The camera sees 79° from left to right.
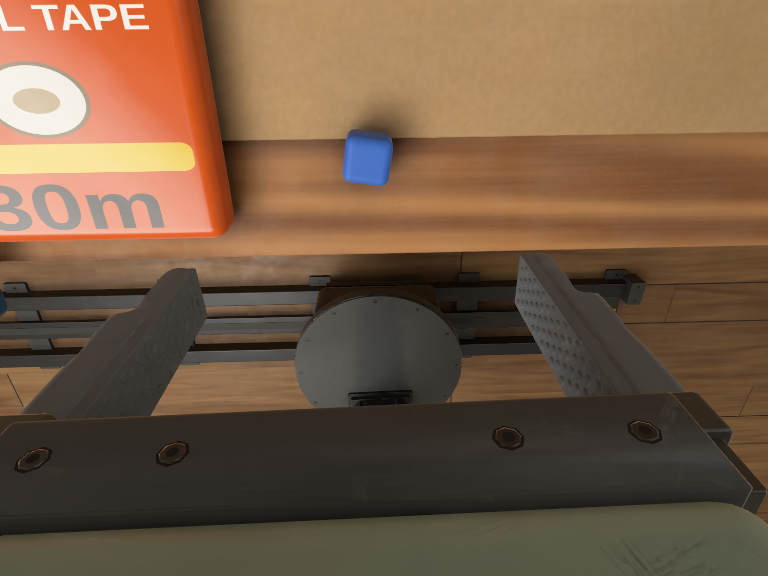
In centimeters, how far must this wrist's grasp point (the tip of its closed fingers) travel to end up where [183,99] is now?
23.2

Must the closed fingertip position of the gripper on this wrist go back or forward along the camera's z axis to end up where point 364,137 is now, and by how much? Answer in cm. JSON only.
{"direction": "forward", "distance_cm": 16.9}

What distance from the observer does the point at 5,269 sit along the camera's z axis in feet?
4.104

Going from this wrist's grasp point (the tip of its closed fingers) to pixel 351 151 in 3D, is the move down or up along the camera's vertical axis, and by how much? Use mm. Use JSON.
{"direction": "up", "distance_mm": 98}

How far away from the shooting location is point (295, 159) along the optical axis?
0.370 metres

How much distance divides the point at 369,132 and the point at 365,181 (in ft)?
0.127

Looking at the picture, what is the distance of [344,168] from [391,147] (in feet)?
0.124

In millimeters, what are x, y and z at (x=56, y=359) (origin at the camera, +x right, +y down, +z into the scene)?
(-953, 208, 1345)

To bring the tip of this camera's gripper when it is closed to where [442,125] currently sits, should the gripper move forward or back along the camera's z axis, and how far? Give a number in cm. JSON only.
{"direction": "forward", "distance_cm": 19.3}

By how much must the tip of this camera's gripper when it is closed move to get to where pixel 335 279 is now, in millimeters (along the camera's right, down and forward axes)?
(-127, -23, 1131)

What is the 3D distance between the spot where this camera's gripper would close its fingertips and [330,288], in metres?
1.041

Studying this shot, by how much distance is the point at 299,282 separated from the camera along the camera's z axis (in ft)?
4.250

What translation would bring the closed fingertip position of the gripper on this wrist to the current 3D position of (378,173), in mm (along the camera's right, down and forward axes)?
(4, -84, 178)

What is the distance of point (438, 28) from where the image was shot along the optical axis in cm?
32.6

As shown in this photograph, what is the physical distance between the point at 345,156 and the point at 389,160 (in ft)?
0.106

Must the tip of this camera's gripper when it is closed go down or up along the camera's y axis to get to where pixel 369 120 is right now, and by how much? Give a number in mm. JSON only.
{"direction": "up", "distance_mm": 127}

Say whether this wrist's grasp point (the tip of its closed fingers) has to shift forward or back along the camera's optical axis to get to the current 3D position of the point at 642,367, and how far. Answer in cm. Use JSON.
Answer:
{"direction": "back", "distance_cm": 6.1}

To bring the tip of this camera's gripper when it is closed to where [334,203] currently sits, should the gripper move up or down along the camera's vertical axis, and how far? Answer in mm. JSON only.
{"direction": "up", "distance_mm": 70}

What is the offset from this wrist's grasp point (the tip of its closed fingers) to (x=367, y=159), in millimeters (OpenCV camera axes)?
(-4, -93, 173)

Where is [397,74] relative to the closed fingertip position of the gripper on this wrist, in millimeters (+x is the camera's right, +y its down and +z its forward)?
(18, -156, 176)
